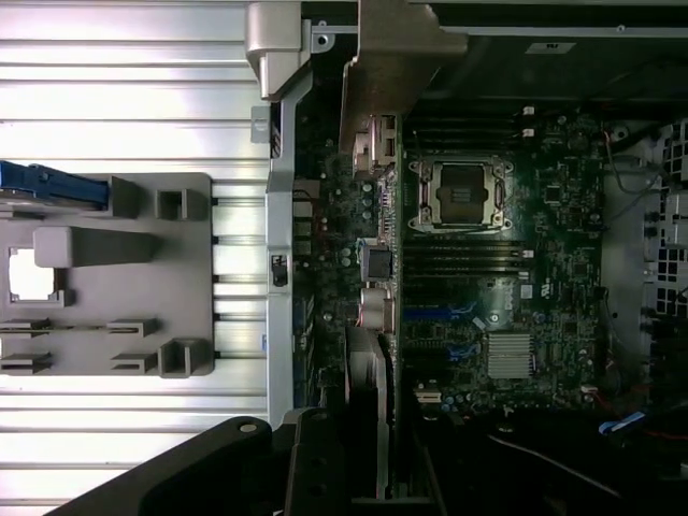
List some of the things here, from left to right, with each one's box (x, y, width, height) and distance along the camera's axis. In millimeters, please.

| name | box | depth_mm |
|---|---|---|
| blue plastic part | [0, 161, 110, 49] | 309 |
| gray plastic tray | [0, 174, 214, 203] | 436 |
| green motherboard | [398, 117, 208, 300] | 422 |
| blue plastic part | [403, 302, 74, 18] | 420 |
| blue plastic part | [447, 344, 31, 18] | 421 |
| silver heatsink | [488, 332, 44, 47] | 420 |
| blue plastic part | [599, 412, 47, 23] | 334 |

